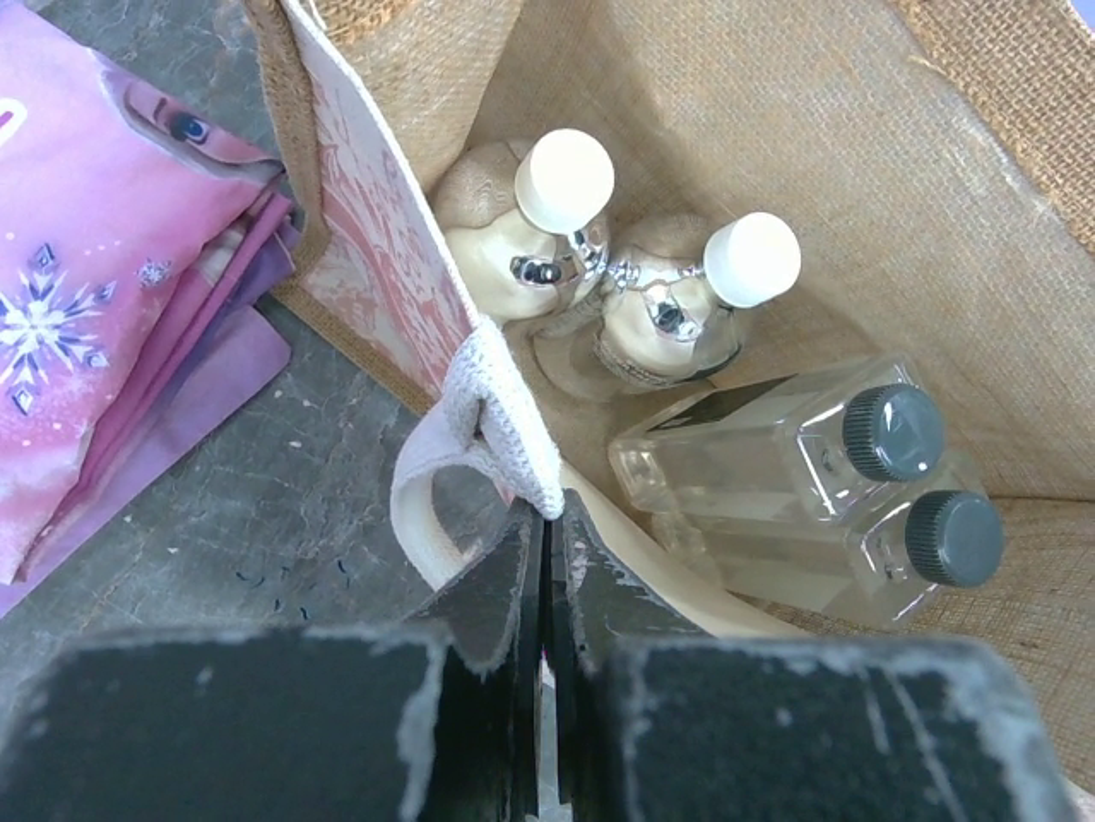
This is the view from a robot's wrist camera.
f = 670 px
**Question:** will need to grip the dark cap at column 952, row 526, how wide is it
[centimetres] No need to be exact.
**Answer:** 4 cm

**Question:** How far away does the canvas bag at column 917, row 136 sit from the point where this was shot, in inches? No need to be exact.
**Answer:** 8 in

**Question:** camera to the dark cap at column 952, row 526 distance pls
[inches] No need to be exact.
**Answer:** 9 in

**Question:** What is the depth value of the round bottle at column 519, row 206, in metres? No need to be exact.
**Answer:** 0.23 m

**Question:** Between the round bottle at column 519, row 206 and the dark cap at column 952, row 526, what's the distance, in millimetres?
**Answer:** 191 mm

